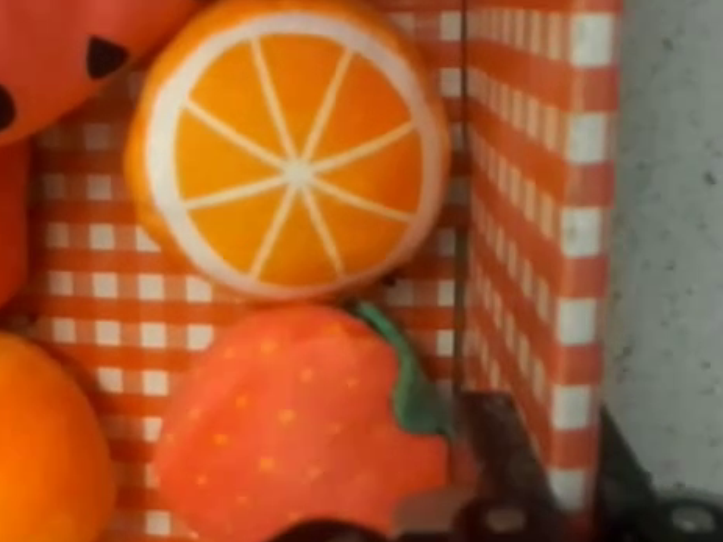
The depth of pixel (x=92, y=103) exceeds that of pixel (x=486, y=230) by 3.2 cm.
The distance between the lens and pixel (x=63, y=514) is 22.3 cm.
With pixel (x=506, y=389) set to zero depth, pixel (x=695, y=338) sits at 7.5 cm.
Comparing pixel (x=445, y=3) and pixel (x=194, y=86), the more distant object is pixel (x=445, y=3).
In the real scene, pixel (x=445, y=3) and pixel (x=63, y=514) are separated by 12.3 cm, point to point.
